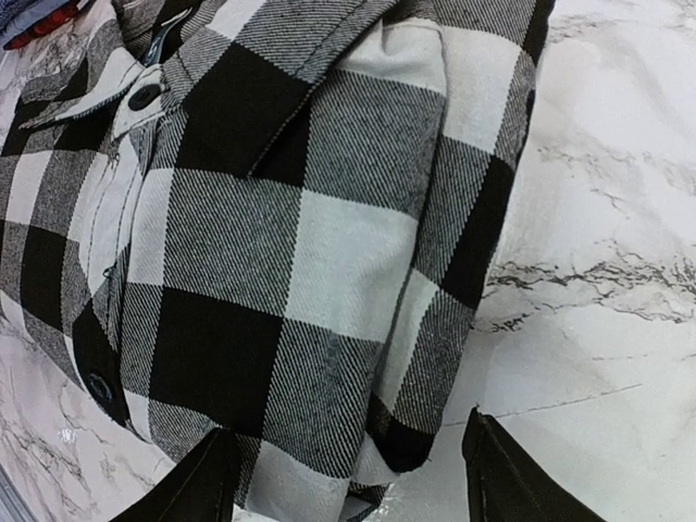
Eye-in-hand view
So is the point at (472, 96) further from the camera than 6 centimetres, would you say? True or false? true
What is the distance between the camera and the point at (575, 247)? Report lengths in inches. 4.1 inches
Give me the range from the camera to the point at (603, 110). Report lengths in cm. 10.5 centimetres
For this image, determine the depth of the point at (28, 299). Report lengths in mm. 119 millimetres
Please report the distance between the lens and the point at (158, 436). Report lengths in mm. 102 millimetres
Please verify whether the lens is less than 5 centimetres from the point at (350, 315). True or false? false
